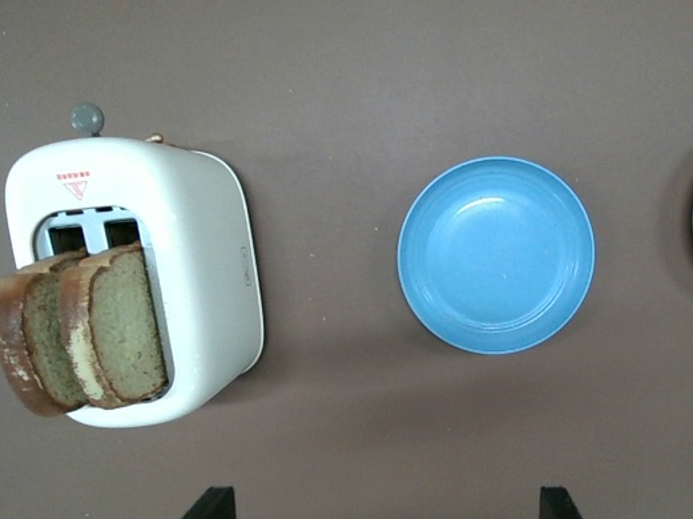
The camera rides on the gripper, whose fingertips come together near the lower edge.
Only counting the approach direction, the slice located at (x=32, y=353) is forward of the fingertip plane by 15.8 cm.
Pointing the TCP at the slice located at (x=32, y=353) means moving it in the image up.
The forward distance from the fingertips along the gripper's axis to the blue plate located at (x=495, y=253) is 37.9 cm.
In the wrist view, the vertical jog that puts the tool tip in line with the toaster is 12.3 cm up.
